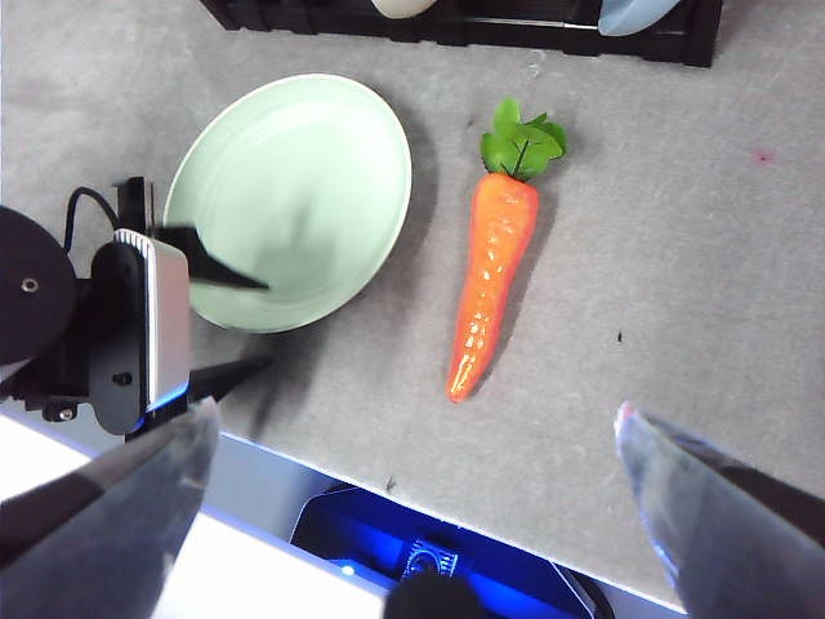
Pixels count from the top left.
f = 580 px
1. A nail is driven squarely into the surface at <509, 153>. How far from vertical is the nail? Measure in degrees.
57
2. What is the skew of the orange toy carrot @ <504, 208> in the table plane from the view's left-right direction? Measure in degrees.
74
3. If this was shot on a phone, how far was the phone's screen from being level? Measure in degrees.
26
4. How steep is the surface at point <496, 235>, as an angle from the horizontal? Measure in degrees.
15
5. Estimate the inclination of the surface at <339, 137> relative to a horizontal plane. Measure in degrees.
9
